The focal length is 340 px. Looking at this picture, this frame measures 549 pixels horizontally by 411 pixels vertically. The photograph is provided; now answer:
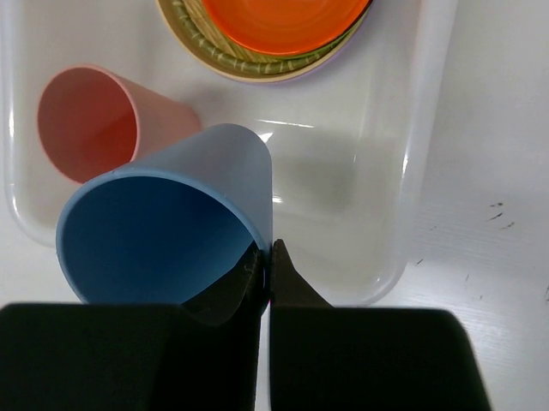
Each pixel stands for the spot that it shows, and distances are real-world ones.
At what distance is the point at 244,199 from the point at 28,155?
0.237 metres

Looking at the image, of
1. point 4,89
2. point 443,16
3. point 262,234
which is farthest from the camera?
point 4,89

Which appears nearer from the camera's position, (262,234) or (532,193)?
(262,234)

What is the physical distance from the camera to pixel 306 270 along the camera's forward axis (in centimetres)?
24.2

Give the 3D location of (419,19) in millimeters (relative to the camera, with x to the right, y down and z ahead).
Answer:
(79, -106, 192)

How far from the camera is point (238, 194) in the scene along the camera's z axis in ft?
0.422

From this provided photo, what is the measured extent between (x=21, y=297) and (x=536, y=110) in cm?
63.6

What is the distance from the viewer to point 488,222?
1.031ft

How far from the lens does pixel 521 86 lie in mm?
288

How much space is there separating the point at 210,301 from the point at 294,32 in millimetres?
253

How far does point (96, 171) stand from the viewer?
27.0cm

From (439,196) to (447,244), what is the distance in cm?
4.8

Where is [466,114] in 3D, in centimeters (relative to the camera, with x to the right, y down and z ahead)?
(16.6, -8.0, 30.1)

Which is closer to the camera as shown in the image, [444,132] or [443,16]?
[443,16]

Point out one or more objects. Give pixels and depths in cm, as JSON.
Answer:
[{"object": "blue cup", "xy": [163, 240], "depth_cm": 18.9}]

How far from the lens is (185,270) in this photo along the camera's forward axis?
187 mm

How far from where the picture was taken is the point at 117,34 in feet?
1.118

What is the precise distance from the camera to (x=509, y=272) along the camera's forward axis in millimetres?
318
